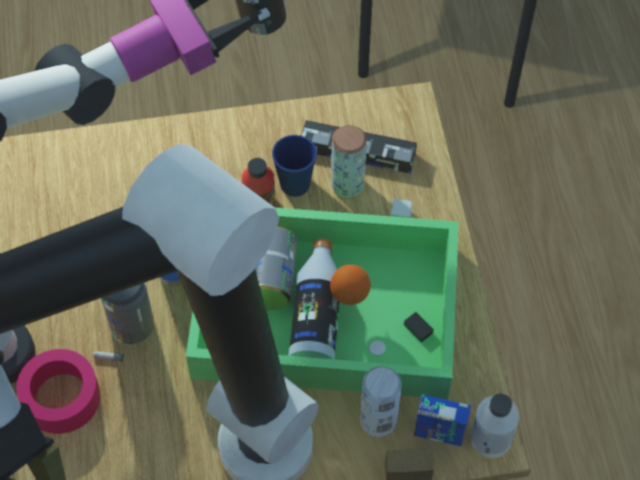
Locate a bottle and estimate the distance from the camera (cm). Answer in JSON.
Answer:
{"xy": [260, 180], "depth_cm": 201.7}

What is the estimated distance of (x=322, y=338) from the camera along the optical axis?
1902 millimetres

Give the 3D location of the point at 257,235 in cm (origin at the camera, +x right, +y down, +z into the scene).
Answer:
(-5.9, -0.4, 125.2)

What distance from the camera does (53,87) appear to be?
168.8cm

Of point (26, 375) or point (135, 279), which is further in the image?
point (26, 375)

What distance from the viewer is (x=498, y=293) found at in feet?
10.024

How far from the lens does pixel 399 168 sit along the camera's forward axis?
2123 mm

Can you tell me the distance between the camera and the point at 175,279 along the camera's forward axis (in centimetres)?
200.5

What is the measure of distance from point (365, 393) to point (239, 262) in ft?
1.916

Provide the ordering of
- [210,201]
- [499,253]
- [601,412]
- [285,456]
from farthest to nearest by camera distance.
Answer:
1. [499,253]
2. [601,412]
3. [285,456]
4. [210,201]

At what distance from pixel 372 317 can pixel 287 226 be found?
192 millimetres

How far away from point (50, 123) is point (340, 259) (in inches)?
58.18

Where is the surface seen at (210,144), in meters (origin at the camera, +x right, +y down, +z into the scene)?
(-0.179, -0.156, 2.158)

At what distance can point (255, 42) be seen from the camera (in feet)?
11.264

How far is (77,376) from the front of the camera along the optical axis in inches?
76.32

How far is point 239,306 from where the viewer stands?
54.12 inches

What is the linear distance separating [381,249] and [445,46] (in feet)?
4.882

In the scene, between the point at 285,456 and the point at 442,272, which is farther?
the point at 442,272
